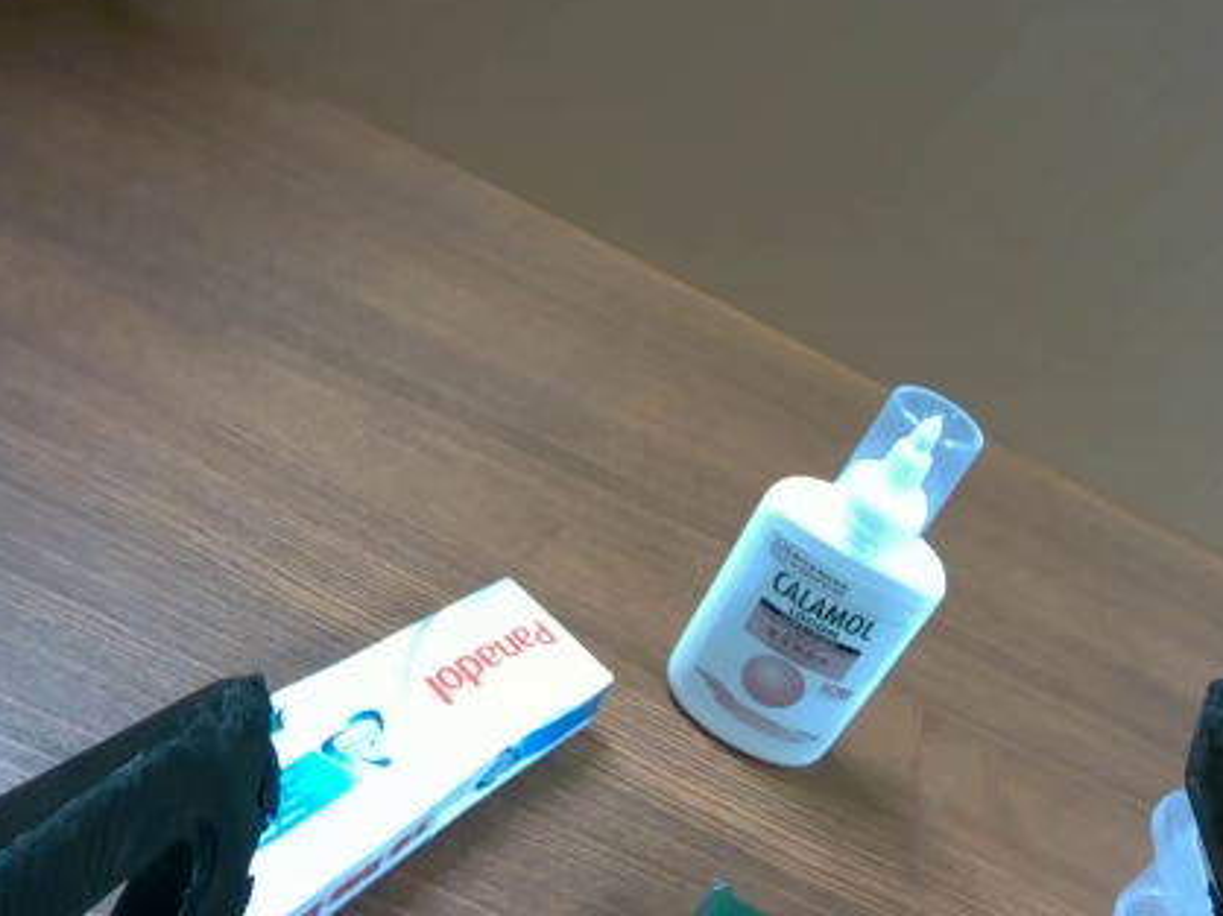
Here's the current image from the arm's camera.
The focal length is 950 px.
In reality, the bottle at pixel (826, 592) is 0.06 m wide.
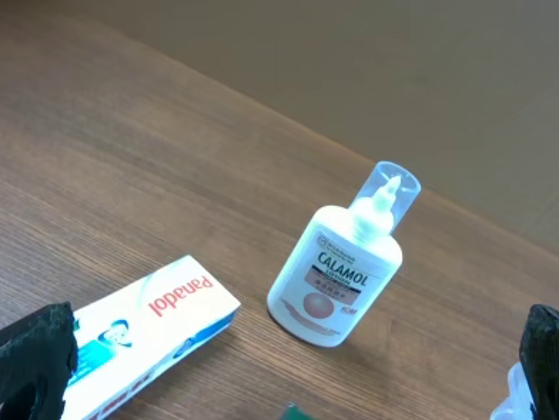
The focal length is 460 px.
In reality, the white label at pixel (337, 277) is 0.05 m wide.
